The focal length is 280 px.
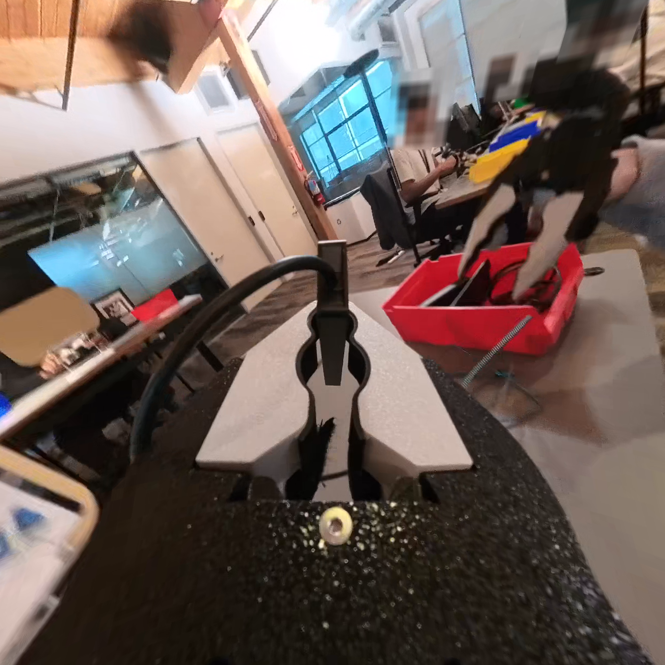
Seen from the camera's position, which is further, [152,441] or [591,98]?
[591,98]

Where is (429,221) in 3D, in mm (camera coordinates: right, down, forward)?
(741, -844, 2128)

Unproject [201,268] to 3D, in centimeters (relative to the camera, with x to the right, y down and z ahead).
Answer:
(-187.0, -91.2, 398.0)

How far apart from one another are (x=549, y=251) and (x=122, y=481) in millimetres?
334

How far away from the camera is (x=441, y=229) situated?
2.163 meters

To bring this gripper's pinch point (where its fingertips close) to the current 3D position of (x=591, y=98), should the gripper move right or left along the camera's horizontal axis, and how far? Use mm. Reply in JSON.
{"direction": "right", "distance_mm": 200}

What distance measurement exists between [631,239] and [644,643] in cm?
227.8

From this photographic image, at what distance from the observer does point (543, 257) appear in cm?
26.1

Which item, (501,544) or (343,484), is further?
(343,484)

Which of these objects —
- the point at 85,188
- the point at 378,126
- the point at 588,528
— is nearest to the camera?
the point at 588,528

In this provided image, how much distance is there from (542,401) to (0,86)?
182.28 inches

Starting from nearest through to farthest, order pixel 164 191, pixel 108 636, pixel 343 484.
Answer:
pixel 108 636, pixel 343 484, pixel 164 191

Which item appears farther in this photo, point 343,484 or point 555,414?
point 343,484

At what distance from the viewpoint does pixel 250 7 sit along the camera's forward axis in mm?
3717

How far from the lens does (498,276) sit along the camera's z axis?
23.09 inches

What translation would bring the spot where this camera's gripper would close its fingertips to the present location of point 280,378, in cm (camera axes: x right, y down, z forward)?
(-1.6, 2.9, -6.5)

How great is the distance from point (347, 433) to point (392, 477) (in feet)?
1.468

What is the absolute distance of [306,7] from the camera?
3723 mm

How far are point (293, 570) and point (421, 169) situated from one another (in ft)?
8.002

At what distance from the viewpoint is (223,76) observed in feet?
13.764

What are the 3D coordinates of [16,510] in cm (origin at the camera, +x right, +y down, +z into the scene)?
(-36.6, 20.6, 32.3)

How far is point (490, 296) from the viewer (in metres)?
0.564

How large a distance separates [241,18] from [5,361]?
5025 millimetres

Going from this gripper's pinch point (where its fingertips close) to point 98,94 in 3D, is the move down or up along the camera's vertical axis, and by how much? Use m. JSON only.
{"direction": "up", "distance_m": 2.662}

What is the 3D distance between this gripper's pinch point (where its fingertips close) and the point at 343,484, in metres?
0.360

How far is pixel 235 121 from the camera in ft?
14.251

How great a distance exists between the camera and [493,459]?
0.213ft
